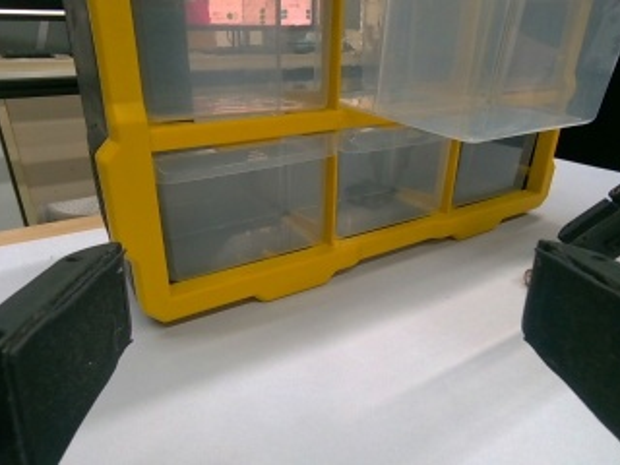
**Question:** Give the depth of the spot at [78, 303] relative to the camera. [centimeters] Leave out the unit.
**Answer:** 7.2

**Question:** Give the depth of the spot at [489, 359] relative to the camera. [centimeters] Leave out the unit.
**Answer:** 24.3

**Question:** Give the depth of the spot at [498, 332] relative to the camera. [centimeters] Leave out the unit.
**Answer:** 26.5

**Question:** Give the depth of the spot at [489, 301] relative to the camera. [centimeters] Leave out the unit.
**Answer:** 29.6

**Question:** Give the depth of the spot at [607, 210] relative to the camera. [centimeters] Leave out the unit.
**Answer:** 29.4

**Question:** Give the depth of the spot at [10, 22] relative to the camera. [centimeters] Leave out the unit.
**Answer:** 157.0

